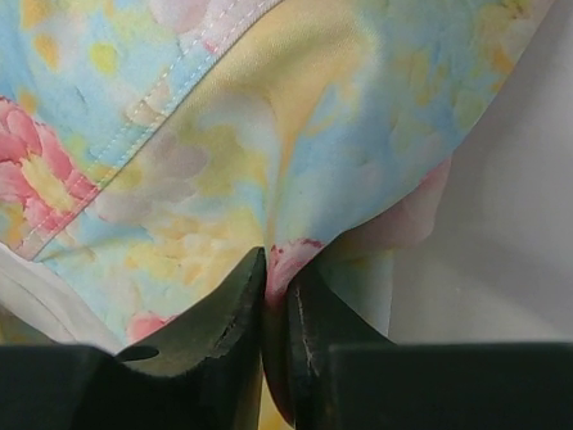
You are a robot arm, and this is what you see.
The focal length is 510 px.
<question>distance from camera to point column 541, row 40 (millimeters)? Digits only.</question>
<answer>122</answer>
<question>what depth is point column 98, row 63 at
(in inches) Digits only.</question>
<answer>5.6</answer>
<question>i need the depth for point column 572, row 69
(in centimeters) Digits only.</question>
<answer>12.0</answer>
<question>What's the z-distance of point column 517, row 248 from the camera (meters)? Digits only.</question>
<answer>0.143</answer>
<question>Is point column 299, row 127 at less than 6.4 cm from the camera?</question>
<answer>No.</answer>
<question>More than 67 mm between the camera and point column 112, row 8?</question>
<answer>Yes.</answer>
